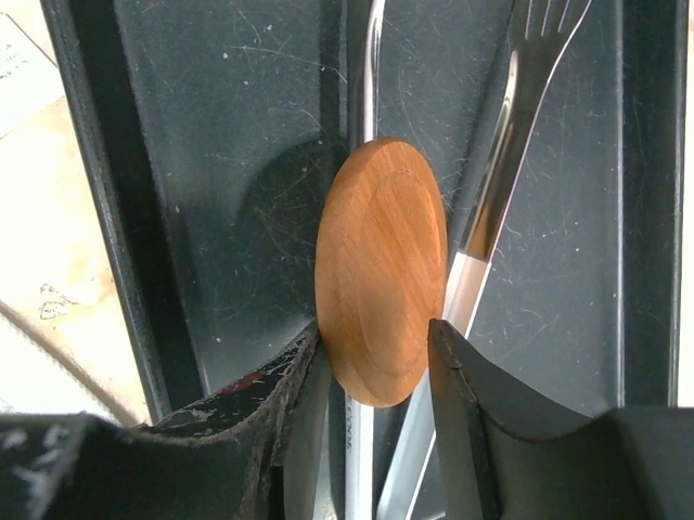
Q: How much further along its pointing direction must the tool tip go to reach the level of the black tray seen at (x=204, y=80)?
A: 7.0 centimetres
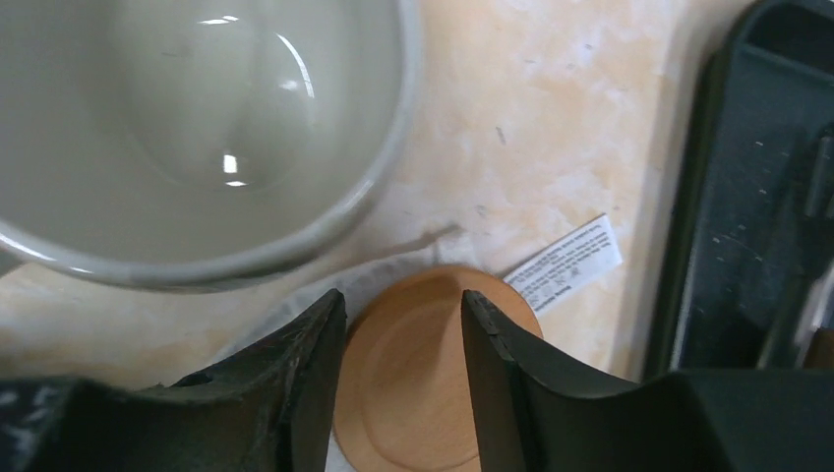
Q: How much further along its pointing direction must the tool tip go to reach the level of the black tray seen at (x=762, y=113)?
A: 10.6 centimetres
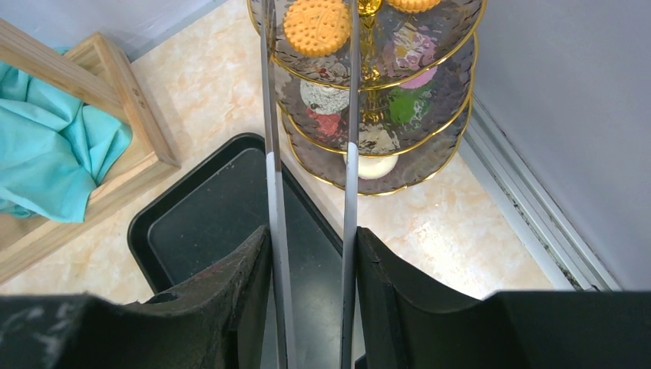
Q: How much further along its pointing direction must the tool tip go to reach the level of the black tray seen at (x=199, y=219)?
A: 18.7 centimetres
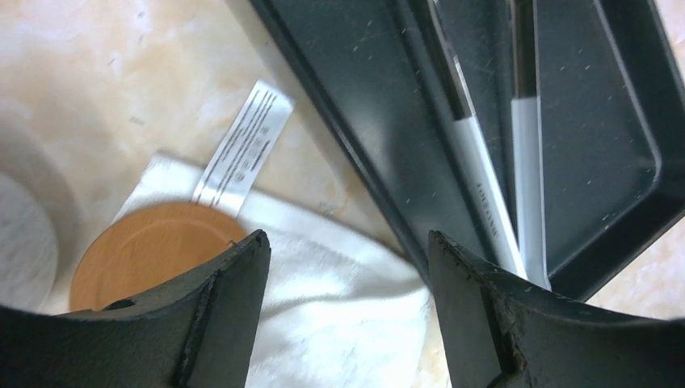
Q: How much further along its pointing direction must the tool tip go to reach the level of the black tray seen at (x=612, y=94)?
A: 14.9 centimetres
